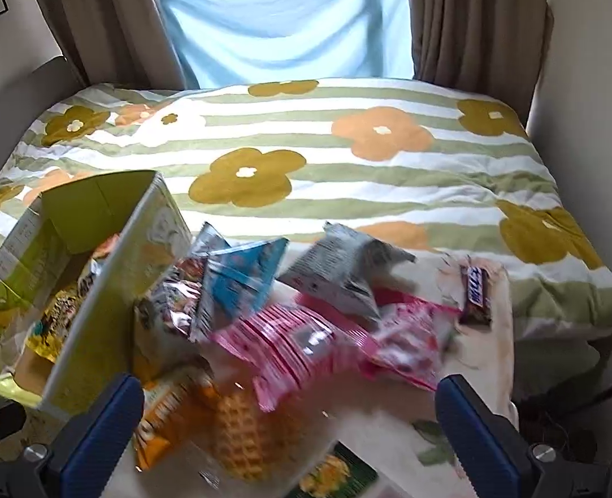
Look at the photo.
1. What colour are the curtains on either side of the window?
The curtains are brownish grey.
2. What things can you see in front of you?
Snack packets, a box, a bed, curtains and a table
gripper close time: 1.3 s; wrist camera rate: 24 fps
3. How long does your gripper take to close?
1.3 s
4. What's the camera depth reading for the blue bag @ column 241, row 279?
36.1 cm
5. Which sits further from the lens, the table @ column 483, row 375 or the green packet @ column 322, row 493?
the table
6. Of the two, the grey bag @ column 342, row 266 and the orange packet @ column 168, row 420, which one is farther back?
the grey bag
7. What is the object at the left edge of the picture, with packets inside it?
An open yellow-green box
